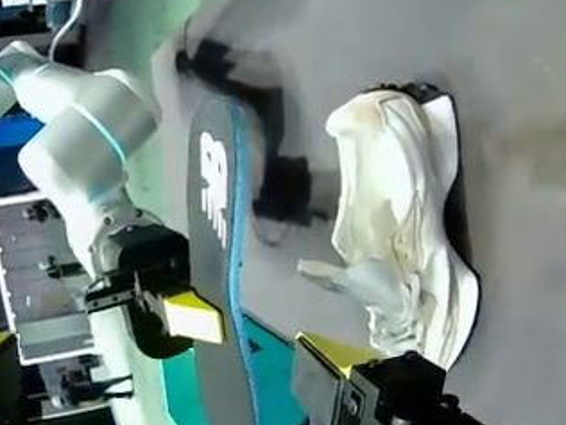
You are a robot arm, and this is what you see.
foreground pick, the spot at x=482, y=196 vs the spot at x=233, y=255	spot at x=233, y=255
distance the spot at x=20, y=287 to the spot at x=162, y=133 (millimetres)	6645
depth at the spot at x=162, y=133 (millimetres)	946
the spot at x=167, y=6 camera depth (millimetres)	2500
